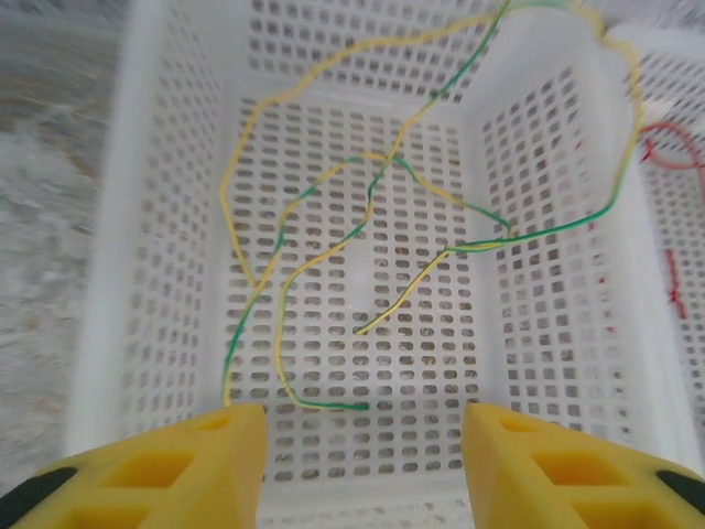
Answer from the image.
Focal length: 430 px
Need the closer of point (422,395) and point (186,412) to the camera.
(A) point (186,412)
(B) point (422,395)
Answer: (A) point (186,412)
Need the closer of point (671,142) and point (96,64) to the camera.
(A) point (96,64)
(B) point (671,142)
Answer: (A) point (96,64)
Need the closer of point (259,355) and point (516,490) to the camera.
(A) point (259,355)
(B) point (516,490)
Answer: (B) point (516,490)
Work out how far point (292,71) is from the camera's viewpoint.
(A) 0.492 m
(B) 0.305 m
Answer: (B) 0.305 m
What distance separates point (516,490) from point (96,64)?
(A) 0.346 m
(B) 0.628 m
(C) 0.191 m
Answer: (A) 0.346 m
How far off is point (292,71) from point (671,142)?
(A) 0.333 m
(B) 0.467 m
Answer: (A) 0.333 m
